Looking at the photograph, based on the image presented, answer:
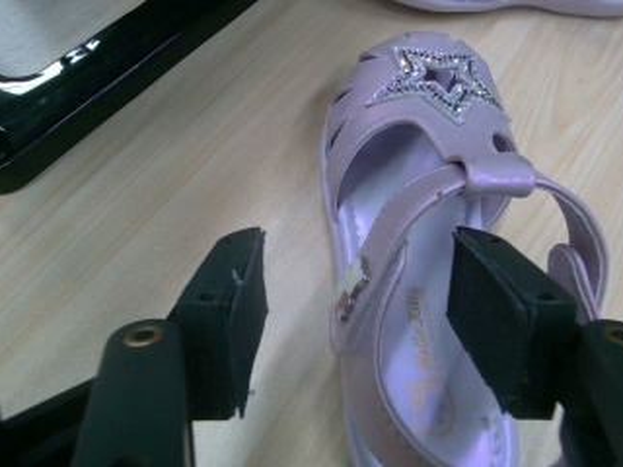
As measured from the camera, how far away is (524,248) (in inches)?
6.81

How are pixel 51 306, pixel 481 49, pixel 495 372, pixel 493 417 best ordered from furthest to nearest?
pixel 481 49 > pixel 51 306 > pixel 493 417 > pixel 495 372

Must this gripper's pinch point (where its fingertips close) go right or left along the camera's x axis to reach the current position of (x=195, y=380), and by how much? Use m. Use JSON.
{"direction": "left", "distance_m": 0.032}

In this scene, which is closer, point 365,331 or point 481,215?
point 365,331

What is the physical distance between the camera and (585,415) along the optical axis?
64mm

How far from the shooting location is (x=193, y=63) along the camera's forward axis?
20.2 cm

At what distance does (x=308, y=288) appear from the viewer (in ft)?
0.522

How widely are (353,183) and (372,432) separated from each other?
0.099 metres

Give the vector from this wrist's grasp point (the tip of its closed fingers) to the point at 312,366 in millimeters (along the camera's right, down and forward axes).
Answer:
(-11, 39, 34)

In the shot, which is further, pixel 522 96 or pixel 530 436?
pixel 522 96

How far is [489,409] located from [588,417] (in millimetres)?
62

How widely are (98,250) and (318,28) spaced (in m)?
0.153

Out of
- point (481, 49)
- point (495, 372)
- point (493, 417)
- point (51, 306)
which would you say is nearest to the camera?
point (495, 372)

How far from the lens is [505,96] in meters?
0.209

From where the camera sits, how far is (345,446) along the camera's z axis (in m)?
0.137

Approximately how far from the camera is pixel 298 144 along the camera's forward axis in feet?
0.613

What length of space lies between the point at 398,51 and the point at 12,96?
0.151 m

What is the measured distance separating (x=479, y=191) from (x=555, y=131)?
15.3 centimetres

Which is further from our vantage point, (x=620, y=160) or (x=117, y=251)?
(x=620, y=160)

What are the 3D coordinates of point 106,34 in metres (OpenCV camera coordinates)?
(-0.091, -0.089, 0.188)

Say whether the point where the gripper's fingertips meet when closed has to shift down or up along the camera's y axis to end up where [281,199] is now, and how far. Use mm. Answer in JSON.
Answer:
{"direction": "up", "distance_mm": 22}

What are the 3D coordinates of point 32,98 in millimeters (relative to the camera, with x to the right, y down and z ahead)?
(-112, -54, 169)

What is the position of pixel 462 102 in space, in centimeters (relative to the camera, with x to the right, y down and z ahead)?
(4.7, -4.1, 13.0)

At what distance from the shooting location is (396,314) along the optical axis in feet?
0.449

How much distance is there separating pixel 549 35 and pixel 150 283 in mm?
242

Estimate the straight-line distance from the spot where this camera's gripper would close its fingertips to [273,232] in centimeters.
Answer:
6.1

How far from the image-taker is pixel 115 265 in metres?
0.157
